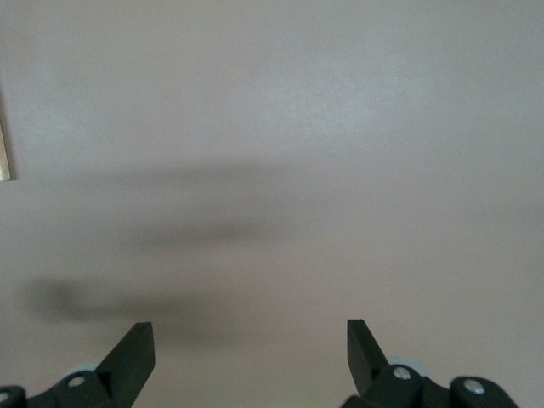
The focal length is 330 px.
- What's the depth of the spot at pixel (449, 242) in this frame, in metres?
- 0.556 metres
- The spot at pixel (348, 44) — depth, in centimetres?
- 48.9 centimetres
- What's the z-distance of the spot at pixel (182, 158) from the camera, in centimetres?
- 53.2 centimetres
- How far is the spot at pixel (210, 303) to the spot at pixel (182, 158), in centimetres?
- 26.1 centimetres
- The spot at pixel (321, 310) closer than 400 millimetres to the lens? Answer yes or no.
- no
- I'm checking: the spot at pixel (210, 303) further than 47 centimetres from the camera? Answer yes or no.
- yes
